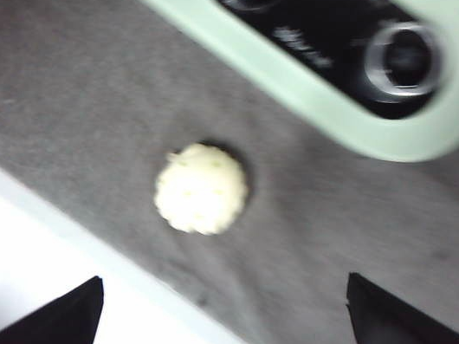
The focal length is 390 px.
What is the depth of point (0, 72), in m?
0.264
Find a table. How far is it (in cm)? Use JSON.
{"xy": [71, 100], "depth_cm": 26.2}
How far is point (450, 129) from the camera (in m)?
0.193
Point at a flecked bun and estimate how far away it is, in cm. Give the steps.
Pixel: (200, 188)
Endpoints: (189, 232), (213, 147)
Apparent span = √((213 - 189)² + (232 - 147)²) = 88 px
Physical span ≈ 5.5 cm
Depth = focal length · physical span / apparent span = 390 · 5.5 / 88 = 24.4 cm
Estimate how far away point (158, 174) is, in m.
0.264
